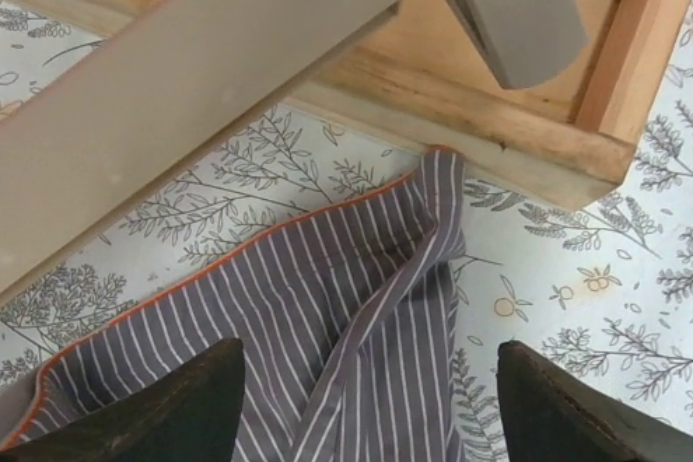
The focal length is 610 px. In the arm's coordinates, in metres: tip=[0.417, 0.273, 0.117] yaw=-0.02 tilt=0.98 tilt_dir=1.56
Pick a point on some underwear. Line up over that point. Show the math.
Underwear: pixel (361, 318)
Where the gripper would land: (374, 349)
Error right in the picture ≈ -0.004 m
Error up in the picture ≈ 0.012 m
Picture right, in the arm's axes = (cos(yaw), sin(yaw)) = (cos(-0.02), sin(-0.02)) = (1.000, -0.020)
Picture up, in the arm's axes = (-sin(yaw), cos(yaw)) = (0.020, 1.000)
Move = error right · picture right + error up · picture up = -0.004 · (1.000, -0.020) + 0.012 · (0.020, 1.000) = (-0.004, 0.012) m
Goal = tip + move = (0.417, 0.273) + (-0.004, 0.012) = (0.413, 0.285) m
Distance to move = √((-0.004)² + 0.012²) = 0.013 m
Lined up before moving (within 0.02 m)? 0.013 < 0.02, so yes
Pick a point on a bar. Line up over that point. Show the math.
Bar: pixel (53, 149)
Where the gripper would land: (374, 349)
Error right in the picture ≈ -0.062 m
Error up in the picture ≈ 0.041 m
Picture right, in the arm's axes = (cos(yaw), sin(yaw)) = (cos(-0.02), sin(-0.02)) = (1.000, -0.020)
Picture up, in the arm's axes = (-sin(yaw), cos(yaw)) = (0.020, 1.000)
Move = error right · picture right + error up · picture up = -0.062 · (1.000, -0.020) + 0.041 · (0.020, 1.000) = (-0.061, 0.042) m
Goal = tip + move = (0.417, 0.273) + (-0.061, 0.042) = (0.356, 0.315) m
Distance to move = √((-0.061)² + 0.042²) = 0.074 m
Lined up before moving (within 0.02 m)? 0.074 ≥ 0.02, so no
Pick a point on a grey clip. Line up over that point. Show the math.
Grey clip: pixel (508, 2)
Where the gripper would land: (374, 349)
Error right in the picture ≈ 0.029 m
Error up in the picture ≈ 0.070 m
Picture right, in the arm's axes = (cos(yaw), sin(yaw)) = (cos(-0.02), sin(-0.02)) = (1.000, -0.020)
Picture up, in the arm's axes = (-sin(yaw), cos(yaw)) = (0.020, 1.000)
Move = error right · picture right + error up · picture up = 0.029 · (1.000, -0.020) + 0.070 · (0.020, 1.000) = (0.030, 0.069) m
Goal = tip + move = (0.417, 0.273) + (0.030, 0.069) = (0.447, 0.342) m
Distance to move = √(0.030² + 0.069²) = 0.075 m
Lined up before moving (within 0.02 m)? 0.075 ≥ 0.02, so no
